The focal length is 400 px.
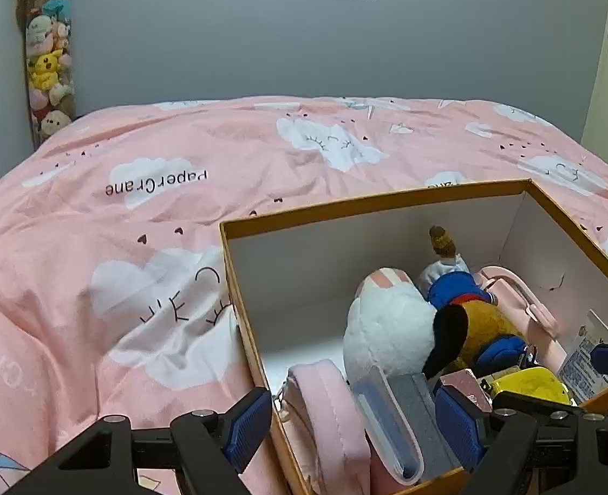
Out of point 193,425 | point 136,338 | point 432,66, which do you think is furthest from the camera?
point 432,66

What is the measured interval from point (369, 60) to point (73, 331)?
207.0 centimetres

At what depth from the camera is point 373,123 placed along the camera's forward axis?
1.011 meters

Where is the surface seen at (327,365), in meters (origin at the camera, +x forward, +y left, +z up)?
(0.197, -0.011, -0.059)

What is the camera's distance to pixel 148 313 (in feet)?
1.218

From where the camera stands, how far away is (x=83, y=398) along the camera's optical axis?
0.303m

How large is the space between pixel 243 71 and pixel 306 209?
1946mm

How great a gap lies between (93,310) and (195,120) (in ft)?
1.753

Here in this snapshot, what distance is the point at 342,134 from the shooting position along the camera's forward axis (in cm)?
86.6

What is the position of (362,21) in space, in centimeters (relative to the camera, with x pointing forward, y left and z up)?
(189.5, -26.7, 121.0)

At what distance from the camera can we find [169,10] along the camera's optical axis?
1.787 metres

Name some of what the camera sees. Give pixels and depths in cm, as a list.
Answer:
- pink pouch [327,425]: 17.4 cm
- pink cloud-print duvet [138,240]: 40.9 cm

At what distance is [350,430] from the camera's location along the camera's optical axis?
0.176 metres

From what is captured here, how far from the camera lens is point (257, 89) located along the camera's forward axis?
2.054 m

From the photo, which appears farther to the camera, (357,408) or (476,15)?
(476,15)

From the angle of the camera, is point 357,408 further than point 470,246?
No

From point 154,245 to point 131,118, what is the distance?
0.819 metres

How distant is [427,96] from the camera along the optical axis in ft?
6.885
